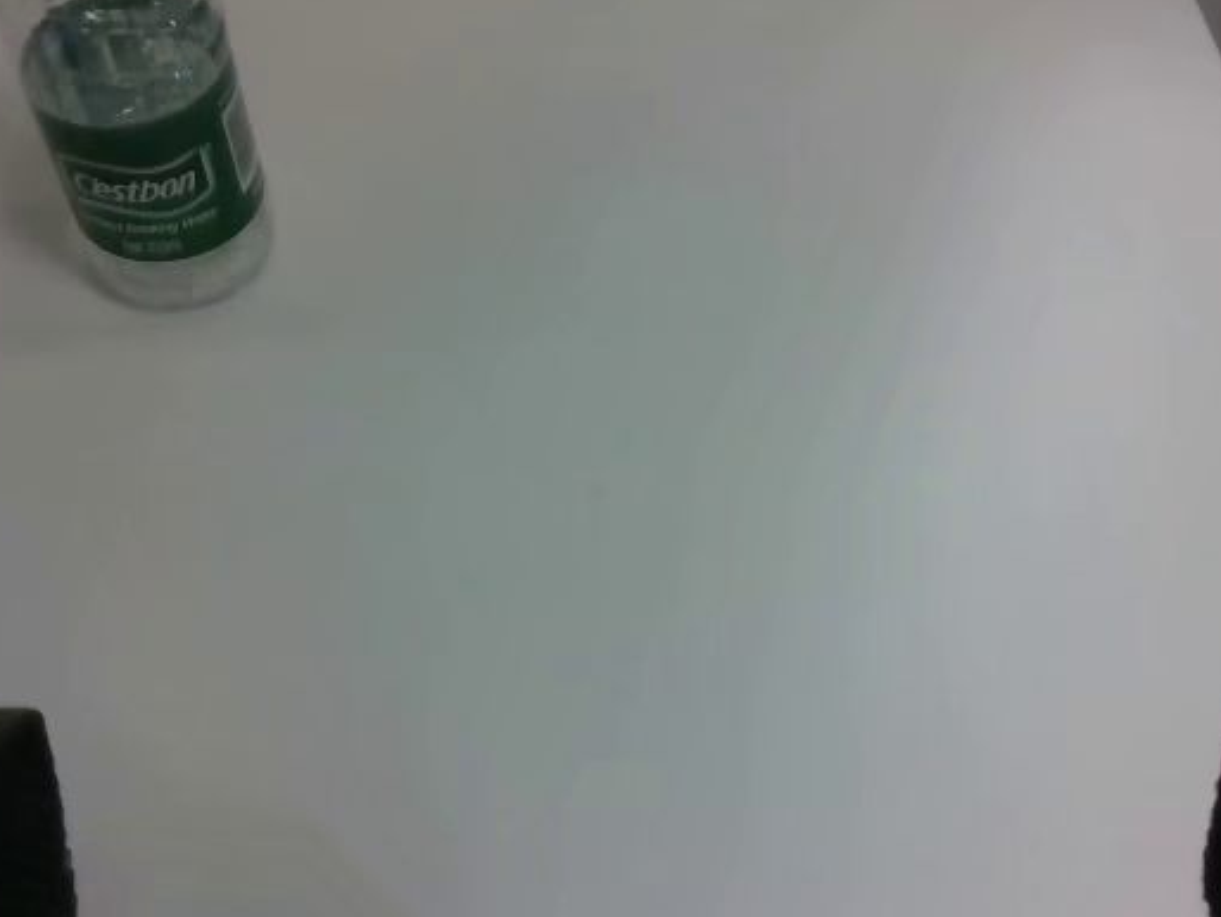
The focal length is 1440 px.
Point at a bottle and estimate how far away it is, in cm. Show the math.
Location: (105, 8)
Edges: (39, 118), (231, 55)
Size in the image = sqrt((231 - 39)**2 + (118 - 55)**2) = 202 px
Real size ~ 5.2 cm
Distance from the camera = focal length * real size / size in the image = 1440 * 5.2 / 202 = 37.1 cm
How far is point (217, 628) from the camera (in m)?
0.37
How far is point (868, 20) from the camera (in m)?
0.56
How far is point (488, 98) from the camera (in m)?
0.51
